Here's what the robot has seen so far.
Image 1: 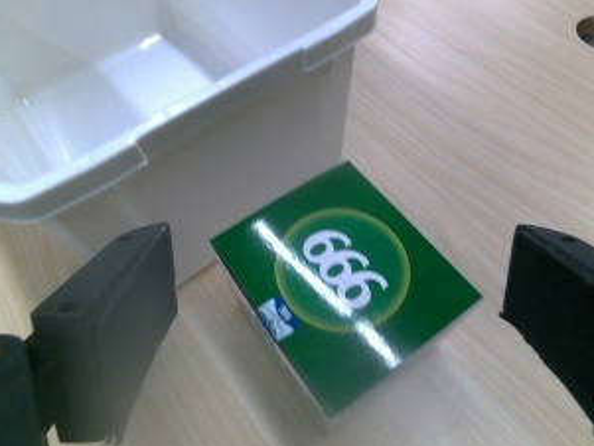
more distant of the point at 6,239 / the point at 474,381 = the point at 6,239
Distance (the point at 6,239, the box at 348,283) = 0.231 m
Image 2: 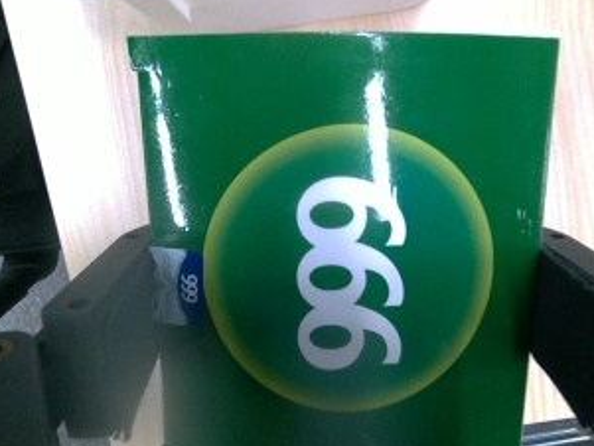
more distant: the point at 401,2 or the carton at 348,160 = the point at 401,2
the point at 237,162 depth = 0.077 m
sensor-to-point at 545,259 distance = 0.080 m
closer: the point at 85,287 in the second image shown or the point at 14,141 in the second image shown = the point at 85,287 in the second image shown
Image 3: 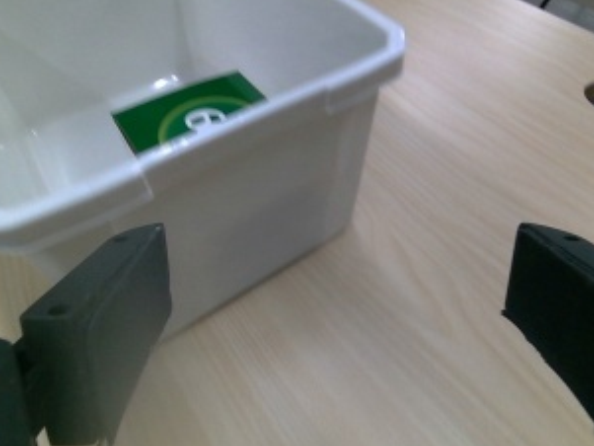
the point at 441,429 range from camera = 0.202 m
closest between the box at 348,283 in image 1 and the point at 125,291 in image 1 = the point at 125,291 in image 1
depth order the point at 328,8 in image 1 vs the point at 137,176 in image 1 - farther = the point at 328,8 in image 1
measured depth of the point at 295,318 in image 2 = 0.082 m
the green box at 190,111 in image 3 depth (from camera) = 0.221 m
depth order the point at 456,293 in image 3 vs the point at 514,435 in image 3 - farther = the point at 456,293 in image 3
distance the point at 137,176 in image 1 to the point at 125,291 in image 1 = 0.093 m
